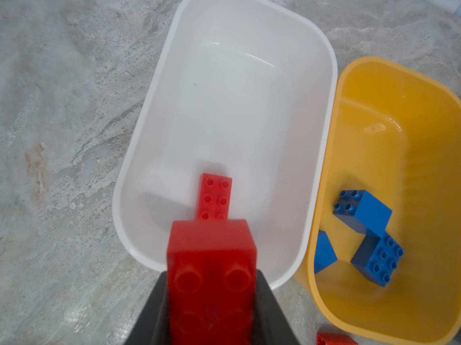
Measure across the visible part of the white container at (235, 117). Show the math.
True span ≈ 16.4 cm
Edge pixels: (139, 117), (324, 155)
Span in pixels = √((324 - 139)² + (155 - 117)²) = 189 px
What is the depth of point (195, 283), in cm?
7.2
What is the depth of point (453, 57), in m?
0.331
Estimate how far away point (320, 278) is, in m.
0.246
